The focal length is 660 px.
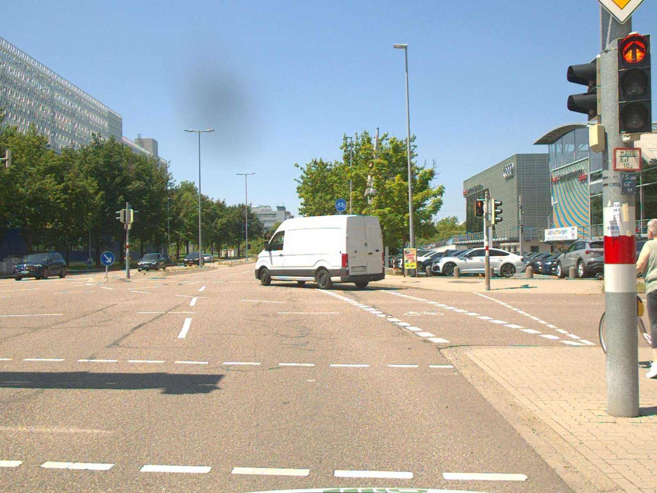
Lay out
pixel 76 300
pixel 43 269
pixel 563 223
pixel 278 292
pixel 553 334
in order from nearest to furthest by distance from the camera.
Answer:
pixel 553 334, pixel 76 300, pixel 278 292, pixel 43 269, pixel 563 223

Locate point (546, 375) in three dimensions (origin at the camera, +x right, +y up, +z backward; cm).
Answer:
(254, -143, -767)

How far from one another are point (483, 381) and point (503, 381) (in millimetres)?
294

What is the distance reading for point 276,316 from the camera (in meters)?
13.9

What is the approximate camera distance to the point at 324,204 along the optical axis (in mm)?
64529

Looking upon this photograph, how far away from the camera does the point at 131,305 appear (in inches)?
664

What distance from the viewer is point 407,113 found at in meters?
30.2

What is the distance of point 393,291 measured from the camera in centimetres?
2173

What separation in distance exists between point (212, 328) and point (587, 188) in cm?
4873

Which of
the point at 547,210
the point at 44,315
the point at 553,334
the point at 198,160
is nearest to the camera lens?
the point at 553,334

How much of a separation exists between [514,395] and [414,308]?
8.79 m

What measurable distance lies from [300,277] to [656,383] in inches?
707

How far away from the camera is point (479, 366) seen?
8304 mm

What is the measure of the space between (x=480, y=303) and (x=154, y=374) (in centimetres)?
1097

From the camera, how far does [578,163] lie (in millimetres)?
56475

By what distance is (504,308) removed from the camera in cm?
1560

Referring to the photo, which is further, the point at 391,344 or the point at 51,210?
the point at 51,210

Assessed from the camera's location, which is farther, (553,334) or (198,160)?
(198,160)

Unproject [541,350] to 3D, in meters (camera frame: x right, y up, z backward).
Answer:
(3.03, -1.41, -9.39)

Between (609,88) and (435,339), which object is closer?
(609,88)

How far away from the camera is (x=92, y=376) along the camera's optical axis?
7.59m

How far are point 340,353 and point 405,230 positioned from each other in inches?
938

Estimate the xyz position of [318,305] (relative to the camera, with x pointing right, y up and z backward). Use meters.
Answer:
(-0.25, -1.42, -16.83)
